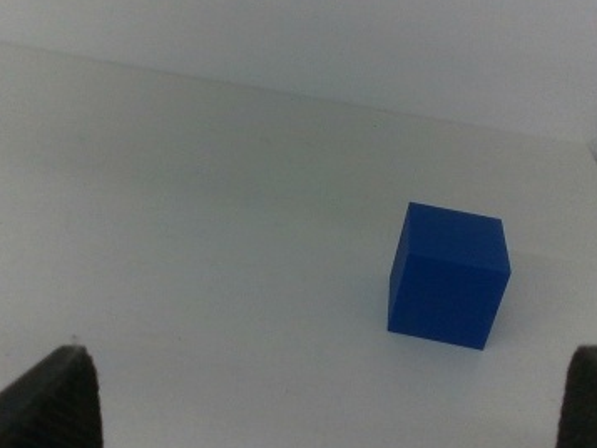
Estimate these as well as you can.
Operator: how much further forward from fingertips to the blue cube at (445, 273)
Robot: about 22.6 cm
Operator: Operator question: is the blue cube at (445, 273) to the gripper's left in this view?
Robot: no
